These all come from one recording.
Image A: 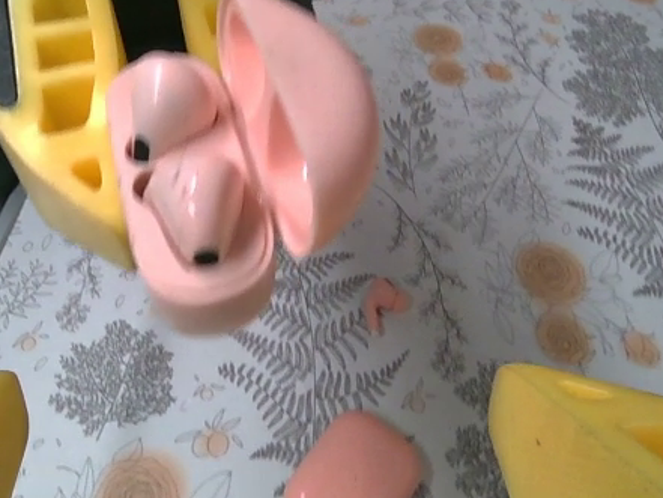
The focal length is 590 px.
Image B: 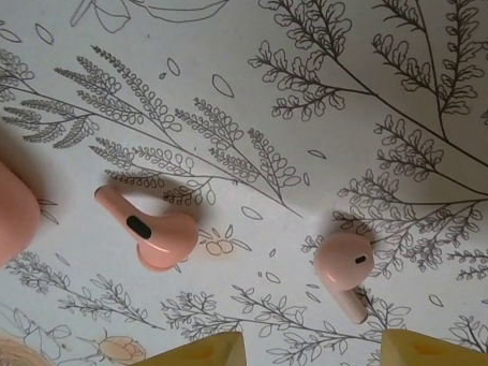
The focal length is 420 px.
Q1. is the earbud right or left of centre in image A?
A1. Left

